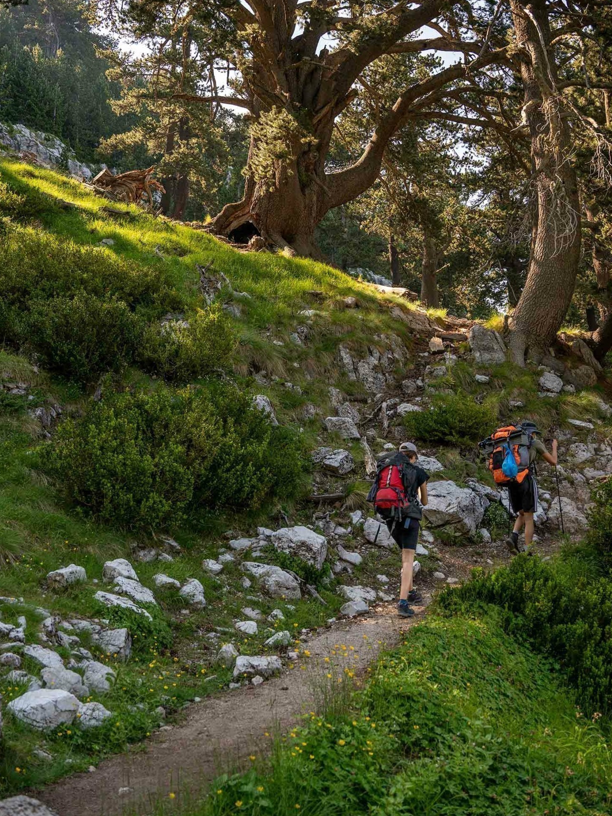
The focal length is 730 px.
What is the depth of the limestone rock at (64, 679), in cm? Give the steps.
Edge pixels: (40, 673), (88, 688)
Actual size ≈ 34.6 cm
Size in the image = √((88 - 40)² + (688 - 673)²) = 50 px
Depth = focal length · actual size / size in the image = 730 · 34.6 / 50 = 505.2 cm
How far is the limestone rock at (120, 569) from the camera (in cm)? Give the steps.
Edge pixels: (102, 575), (137, 575)
Actual size ≈ 32.6 cm
Size in the image = 137 - 102 = 35 px
Depth = focal length · actual size / size in the image = 730 · 32.6 / 35 = 679.9 cm
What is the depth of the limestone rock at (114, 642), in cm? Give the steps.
Edge pixels: (92, 640), (132, 640)
Actual size ≈ 31.2 cm
Size in the image = 132 - 92 = 40 px
Depth = focal length · actual size / size in the image = 730 · 31.2 / 40 = 569.4 cm
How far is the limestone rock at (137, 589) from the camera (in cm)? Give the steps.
Edge pixels: (115, 578), (155, 602)
Actual size ≈ 42.4 cm
Size in the image = √((155 - 115)² + (602 - 578)²) = 47 px
Depth = focal length · actual size / size in the image = 730 · 42.4 / 47 = 658.6 cm
